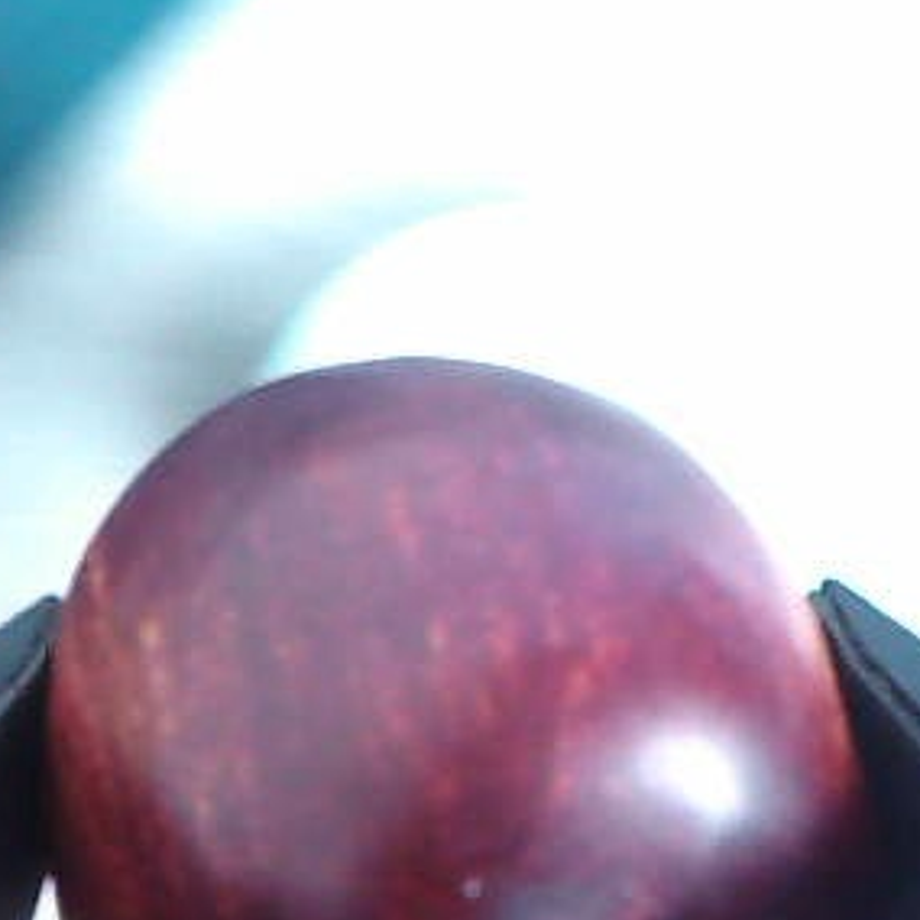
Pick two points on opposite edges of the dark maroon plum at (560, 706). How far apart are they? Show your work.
True size ≈ 5.2 cm
Edges: (50, 706), (840, 706)
Apparent size = 840 − 50 = 790 px
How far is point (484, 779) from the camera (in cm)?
8.1
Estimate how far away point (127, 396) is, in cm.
32.8
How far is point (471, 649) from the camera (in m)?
0.084
